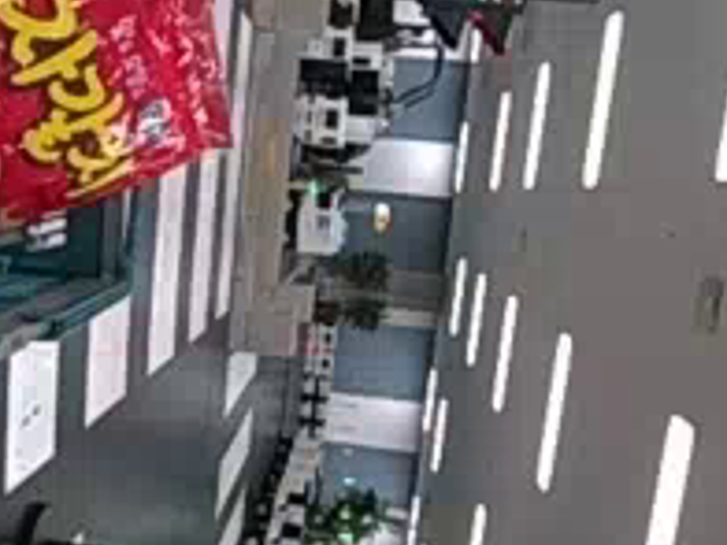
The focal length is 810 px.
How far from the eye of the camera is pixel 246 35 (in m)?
5.97

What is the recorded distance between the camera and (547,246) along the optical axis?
25.186ft

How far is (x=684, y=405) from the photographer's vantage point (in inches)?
167.56

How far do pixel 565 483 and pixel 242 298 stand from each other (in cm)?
290.5

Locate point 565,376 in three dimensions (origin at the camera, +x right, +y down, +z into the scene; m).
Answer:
(1.520, 0.811, 6.488)

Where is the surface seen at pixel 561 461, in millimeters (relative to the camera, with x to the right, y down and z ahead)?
(1454, 1426, 6255)

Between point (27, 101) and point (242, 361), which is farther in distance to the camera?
point (242, 361)

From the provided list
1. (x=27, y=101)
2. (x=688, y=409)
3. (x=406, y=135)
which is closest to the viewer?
(x=27, y=101)

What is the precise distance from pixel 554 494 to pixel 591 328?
52.09 inches

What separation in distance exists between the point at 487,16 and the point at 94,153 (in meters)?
6.36

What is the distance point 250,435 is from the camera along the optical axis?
29.683 ft

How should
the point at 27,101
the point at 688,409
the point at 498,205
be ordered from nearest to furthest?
the point at 27,101, the point at 688,409, the point at 498,205

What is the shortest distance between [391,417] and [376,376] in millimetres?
726

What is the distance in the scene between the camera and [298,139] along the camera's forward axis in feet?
30.28

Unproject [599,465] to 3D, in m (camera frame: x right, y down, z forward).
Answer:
(1.475, 1.241, 5.369)

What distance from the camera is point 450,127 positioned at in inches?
526.04

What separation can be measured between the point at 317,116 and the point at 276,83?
6.019 ft

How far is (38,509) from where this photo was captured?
106.03 inches

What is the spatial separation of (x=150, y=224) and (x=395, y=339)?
1000.3 cm

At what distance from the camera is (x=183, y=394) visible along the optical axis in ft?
16.54

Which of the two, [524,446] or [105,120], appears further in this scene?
[524,446]

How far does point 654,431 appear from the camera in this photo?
459.5 centimetres

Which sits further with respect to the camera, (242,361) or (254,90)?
(242,361)
